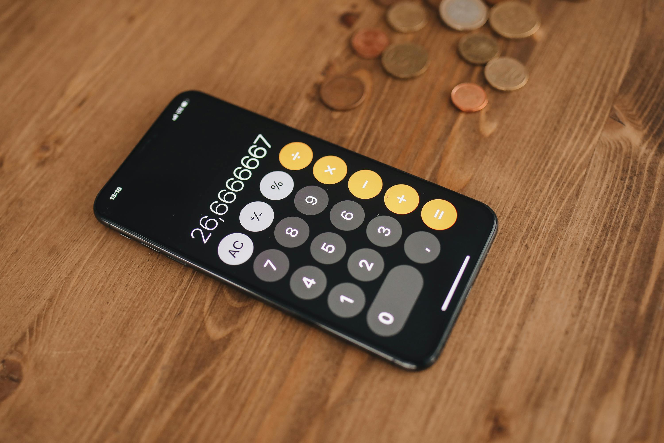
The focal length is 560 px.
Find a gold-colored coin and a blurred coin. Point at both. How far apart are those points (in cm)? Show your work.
Gold-colored coin: at (405, 60), depth ≈ 24.9 cm
Blurred coin: at (342, 92), depth ≈ 24.6 cm
Gap across the image ≈ 3.2 cm
Depth gap = 24.9 - 24.6 = 0.3 cm
Total distance = √(gap across the image² + depth gap²) = √(3.2² + 0.3²) = 3.2 cm
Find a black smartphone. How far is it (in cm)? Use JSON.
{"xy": [303, 224], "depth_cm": 21.8}
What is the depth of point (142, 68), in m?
0.261
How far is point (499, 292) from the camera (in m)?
0.208
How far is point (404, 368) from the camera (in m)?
0.200
